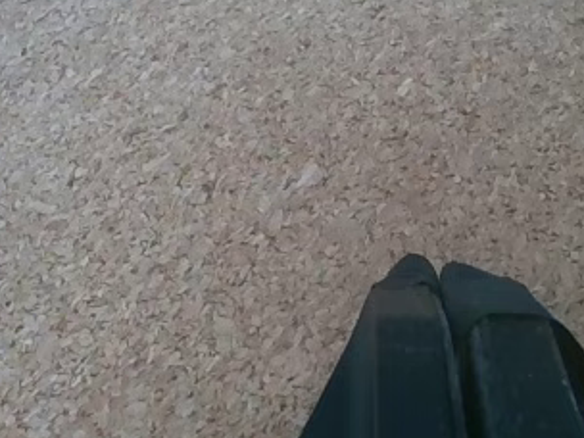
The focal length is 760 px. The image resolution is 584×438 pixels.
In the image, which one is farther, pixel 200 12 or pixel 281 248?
pixel 200 12

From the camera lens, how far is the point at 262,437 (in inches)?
3.88

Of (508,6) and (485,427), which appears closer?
(485,427)

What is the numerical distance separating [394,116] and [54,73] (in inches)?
2.84

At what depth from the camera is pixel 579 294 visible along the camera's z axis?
10.1 cm

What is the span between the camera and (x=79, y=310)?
11.8 centimetres

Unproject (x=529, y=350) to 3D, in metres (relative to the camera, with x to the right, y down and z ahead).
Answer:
(0.024, 0.013, 0.074)

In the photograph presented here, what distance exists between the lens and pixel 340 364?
84 millimetres

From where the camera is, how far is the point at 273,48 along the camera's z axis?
0.488 ft

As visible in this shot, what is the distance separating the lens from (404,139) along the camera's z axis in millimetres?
126

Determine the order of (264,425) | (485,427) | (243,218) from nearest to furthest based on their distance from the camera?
1. (485,427)
2. (264,425)
3. (243,218)

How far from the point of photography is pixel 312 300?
4.33 inches

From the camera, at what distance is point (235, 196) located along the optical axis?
0.13 meters

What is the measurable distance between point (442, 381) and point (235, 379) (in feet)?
0.13

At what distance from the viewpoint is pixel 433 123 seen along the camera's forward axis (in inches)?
5.01

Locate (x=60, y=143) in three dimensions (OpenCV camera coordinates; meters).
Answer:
(-0.042, -0.014, 0.144)

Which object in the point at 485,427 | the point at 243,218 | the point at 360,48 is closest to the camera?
the point at 485,427

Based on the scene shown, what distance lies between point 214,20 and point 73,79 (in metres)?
0.03

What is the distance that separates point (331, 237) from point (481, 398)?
5.1cm

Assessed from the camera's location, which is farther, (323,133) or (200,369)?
(323,133)

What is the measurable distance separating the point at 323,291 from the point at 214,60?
0.06 m

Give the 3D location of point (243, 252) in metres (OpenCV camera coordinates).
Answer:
(-0.007, 0.005, 0.118)

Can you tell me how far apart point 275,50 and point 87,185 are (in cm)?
4.4
